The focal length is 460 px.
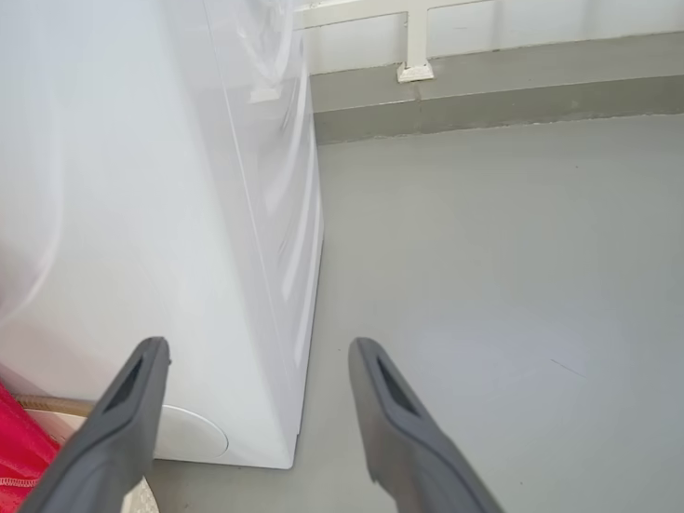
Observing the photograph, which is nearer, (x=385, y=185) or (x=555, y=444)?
(x=555, y=444)

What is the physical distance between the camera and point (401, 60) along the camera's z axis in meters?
0.983

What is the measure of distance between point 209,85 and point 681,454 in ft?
1.549

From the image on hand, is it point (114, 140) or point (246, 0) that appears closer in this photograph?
point (114, 140)

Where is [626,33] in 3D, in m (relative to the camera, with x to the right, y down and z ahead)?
(0.555, -0.445, 1.049)

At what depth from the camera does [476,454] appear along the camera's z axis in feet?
1.420

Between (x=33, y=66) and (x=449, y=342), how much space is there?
1.542 feet

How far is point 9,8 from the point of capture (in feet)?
0.560

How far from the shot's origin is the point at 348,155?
897mm

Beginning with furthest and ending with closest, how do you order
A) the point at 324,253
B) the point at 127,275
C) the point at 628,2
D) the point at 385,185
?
the point at 628,2 > the point at 385,185 > the point at 324,253 > the point at 127,275

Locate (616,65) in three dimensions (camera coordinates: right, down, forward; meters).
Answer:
(0.478, -0.340, 0.938)

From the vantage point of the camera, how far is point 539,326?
0.549 meters

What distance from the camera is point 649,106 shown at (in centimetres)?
92.3

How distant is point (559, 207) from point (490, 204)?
0.088 m

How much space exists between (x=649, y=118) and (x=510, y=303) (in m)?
0.539

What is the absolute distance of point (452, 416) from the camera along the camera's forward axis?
46.6cm

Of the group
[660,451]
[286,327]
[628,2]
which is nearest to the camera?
[286,327]

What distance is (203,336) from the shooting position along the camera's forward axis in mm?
275

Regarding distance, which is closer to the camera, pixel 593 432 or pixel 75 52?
pixel 75 52

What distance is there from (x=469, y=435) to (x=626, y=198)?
456mm

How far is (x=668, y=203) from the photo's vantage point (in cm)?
70.5

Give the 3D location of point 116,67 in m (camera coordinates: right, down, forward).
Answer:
(-0.091, -0.078, 0.173)

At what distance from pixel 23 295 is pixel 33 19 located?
179mm
